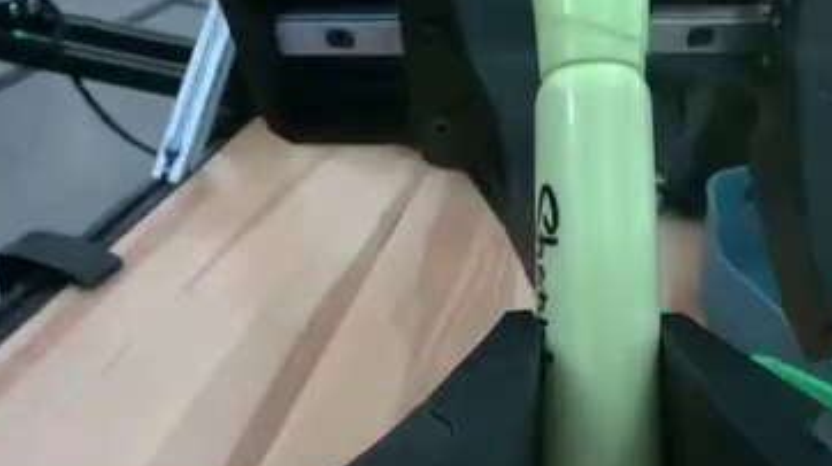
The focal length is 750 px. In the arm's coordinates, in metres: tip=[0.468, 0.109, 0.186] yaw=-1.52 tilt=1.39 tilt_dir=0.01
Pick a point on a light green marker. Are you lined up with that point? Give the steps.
Light green marker: pixel (594, 184)
Where the gripper would land if lowered straight down: (598, 336)
Gap right in the picture ≈ -0.007 m
Gap up in the picture ≈ 0.002 m
Picture right, in the arm's axes = (cos(yaw), sin(yaw)) = (cos(-1.52), sin(-1.52)) = (0.051, -0.999)
Picture up, in the arm's axes = (-sin(yaw), cos(yaw)) = (0.999, 0.051)
Move = gap right × picture right + gap up × picture up = -0.007 × (0.051, -0.999) + 0.002 × (0.999, 0.051) = (0.002, 0.007) m
Goal = tip + move = (0.468, 0.109) + (0.002, 0.007) = (0.470, 0.116) m
Distance to move = √(0.002² + 0.007²) = 0.007 m
Lined up (within 0.02 m)? 0.007 < 0.02, so yes
